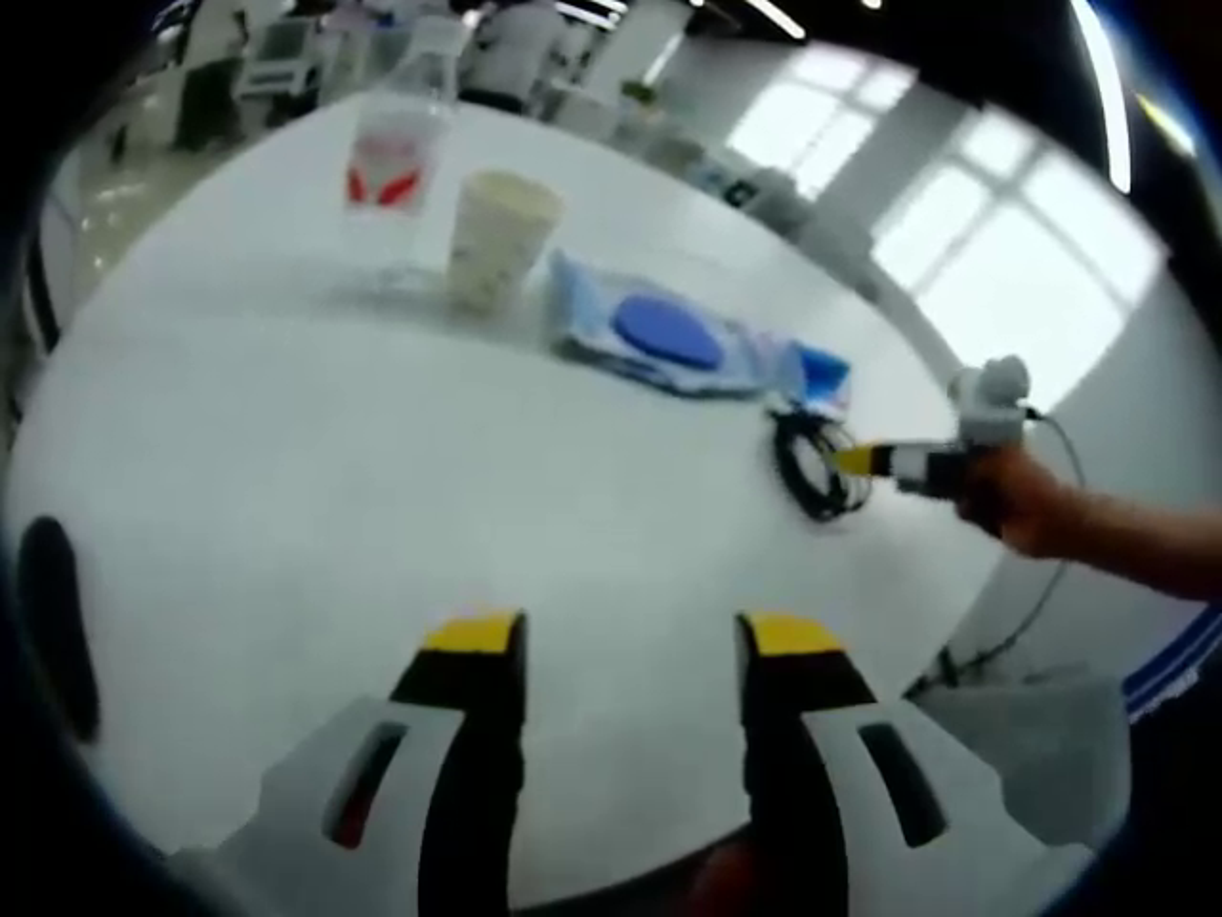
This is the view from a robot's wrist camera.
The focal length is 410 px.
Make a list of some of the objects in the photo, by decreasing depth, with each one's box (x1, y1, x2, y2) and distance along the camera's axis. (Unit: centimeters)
black cable coil: [771, 411, 871, 523]; 31.9 cm
wet wipes package: [552, 252, 850, 416]; 29.6 cm
paper cup: [449, 172, 563, 313]; 19.2 cm

